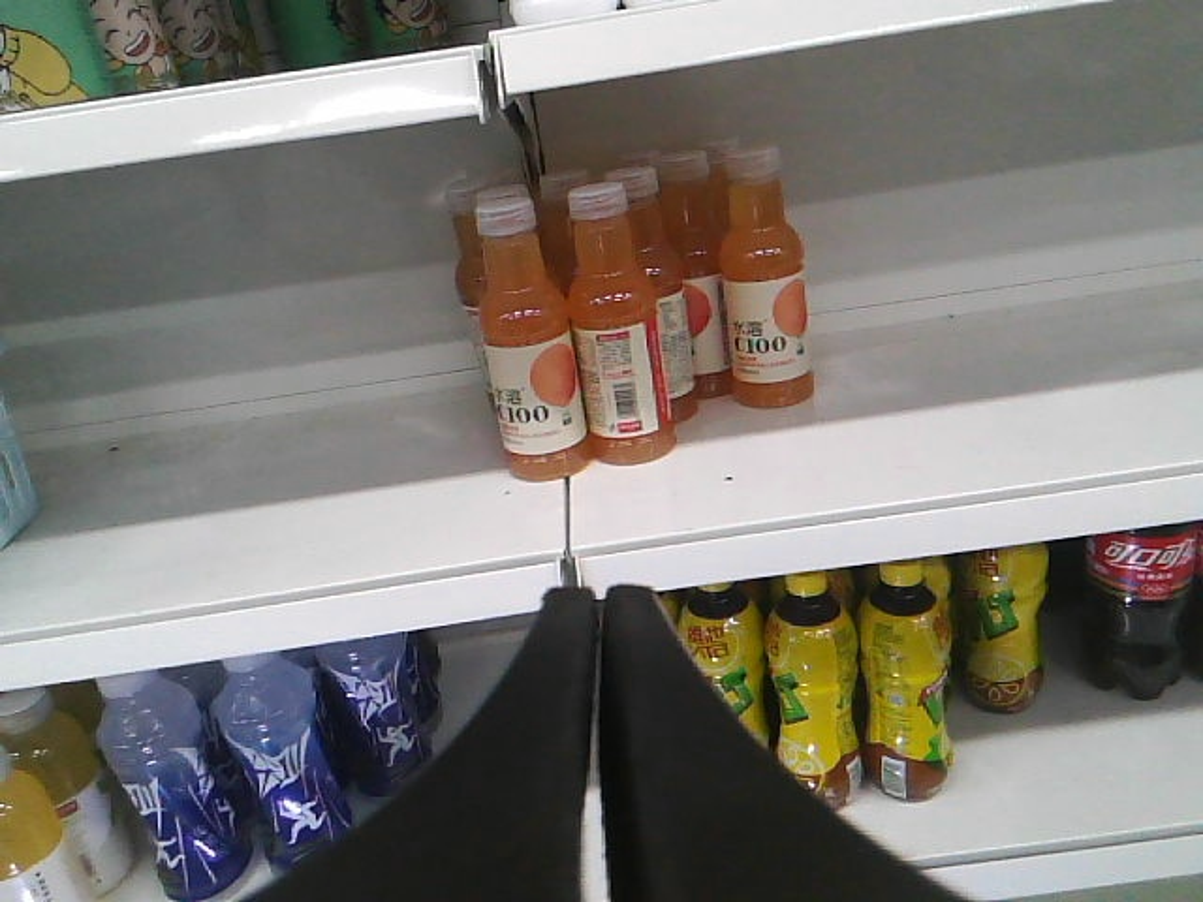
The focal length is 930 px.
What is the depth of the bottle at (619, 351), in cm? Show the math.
True size ~ 19.6 cm
Edge pixels: (595, 185), (635, 462)
Size in pixels = sqrt((635 - 595)**2 + (462 - 185)**2) = 280 px
Depth = focal length * true size / size in pixels = 930 * 19.6 / 280 = 65.1 cm
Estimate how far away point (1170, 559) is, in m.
0.734
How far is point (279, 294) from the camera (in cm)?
85.2
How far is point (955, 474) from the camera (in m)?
0.596
